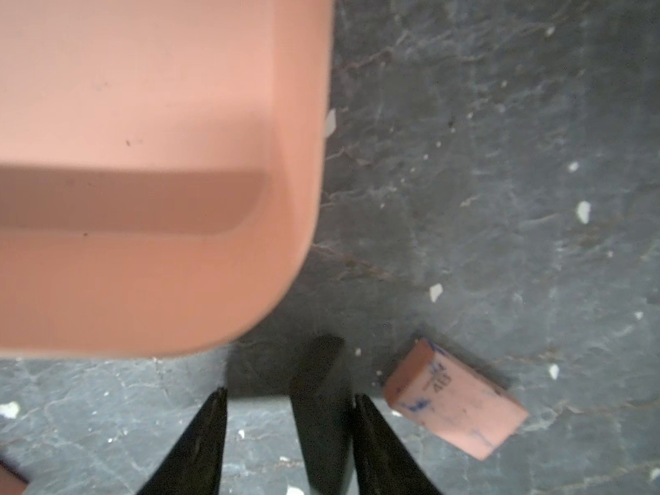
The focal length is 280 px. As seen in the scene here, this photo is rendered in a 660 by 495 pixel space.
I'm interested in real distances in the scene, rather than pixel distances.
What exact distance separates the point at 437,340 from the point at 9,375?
151mm

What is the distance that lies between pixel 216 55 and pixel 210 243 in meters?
0.05

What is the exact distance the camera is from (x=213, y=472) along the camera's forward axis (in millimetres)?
76

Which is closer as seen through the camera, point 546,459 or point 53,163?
point 53,163

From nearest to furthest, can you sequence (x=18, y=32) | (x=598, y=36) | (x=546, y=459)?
(x=18, y=32) → (x=598, y=36) → (x=546, y=459)

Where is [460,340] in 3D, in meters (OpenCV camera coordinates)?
(0.046, 0.032, 0.108)

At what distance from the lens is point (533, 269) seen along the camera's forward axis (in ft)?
0.34

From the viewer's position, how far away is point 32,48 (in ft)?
0.19

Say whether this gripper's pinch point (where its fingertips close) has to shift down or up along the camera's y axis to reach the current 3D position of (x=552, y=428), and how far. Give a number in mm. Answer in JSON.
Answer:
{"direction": "down", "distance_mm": 19}

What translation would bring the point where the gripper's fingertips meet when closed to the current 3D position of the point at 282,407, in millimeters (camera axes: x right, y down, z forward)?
(-6, 6, 9)

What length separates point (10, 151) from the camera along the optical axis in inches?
2.51

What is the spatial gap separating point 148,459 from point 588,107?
186 millimetres

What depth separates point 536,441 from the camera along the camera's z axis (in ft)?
0.42

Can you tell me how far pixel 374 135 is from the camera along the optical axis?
0.08 metres

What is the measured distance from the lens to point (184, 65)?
0.220 feet

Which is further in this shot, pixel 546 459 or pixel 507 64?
pixel 546 459

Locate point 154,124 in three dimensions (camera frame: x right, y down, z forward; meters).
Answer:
(-0.047, -0.031, 0.069)

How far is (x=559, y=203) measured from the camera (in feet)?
0.32

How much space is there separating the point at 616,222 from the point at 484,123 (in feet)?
0.19

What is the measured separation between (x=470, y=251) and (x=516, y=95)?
0.141 ft

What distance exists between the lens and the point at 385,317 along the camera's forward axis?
0.10m

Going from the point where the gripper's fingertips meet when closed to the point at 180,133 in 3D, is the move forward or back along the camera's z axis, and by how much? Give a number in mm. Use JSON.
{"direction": "back", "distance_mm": 23}

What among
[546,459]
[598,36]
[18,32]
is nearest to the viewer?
[18,32]

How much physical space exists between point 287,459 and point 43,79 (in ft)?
0.46

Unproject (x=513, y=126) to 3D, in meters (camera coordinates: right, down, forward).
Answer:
(0.052, -0.033, 0.089)

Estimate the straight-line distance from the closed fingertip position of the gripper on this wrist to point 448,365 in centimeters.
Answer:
5.3
